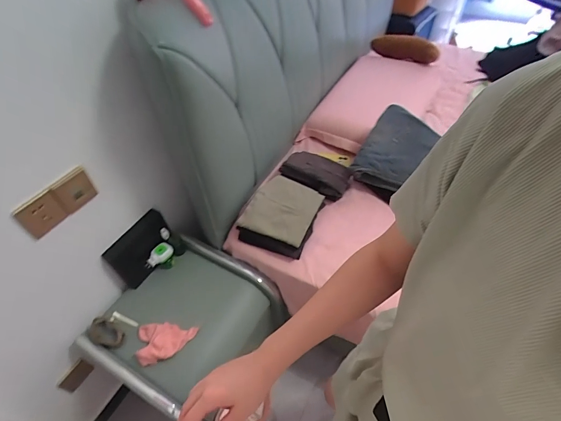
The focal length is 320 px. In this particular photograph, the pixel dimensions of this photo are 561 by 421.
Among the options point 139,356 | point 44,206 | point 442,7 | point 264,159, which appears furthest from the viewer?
point 442,7

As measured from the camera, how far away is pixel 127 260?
0.99 meters

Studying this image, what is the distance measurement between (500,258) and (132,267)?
1006mm

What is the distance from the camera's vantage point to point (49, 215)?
28.79 inches

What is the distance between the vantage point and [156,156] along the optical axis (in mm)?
881

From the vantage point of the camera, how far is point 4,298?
886 millimetres

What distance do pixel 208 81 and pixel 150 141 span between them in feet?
0.76

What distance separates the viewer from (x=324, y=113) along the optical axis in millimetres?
1301

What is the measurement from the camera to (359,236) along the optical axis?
1.01m

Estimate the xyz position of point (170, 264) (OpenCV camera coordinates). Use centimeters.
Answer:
(-36.5, 18.0, 105.5)

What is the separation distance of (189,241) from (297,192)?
1.310ft

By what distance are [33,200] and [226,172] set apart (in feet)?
1.76

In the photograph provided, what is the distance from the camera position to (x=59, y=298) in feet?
3.19

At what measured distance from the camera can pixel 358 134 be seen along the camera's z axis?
1429 millimetres

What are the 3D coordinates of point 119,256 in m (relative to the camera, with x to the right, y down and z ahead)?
(-0.488, 0.141, 0.969)

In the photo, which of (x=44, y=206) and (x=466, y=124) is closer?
(x=466, y=124)

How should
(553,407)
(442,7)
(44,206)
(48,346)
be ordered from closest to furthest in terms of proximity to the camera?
(553,407) < (44,206) < (48,346) < (442,7)

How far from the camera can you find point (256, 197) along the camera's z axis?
1.01 m

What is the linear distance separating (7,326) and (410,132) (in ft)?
4.40

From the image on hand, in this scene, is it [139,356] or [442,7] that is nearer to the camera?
[139,356]

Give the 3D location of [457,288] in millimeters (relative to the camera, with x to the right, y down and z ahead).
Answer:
(144, 64, 259)

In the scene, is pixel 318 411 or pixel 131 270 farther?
pixel 318 411

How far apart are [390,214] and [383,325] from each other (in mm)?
596
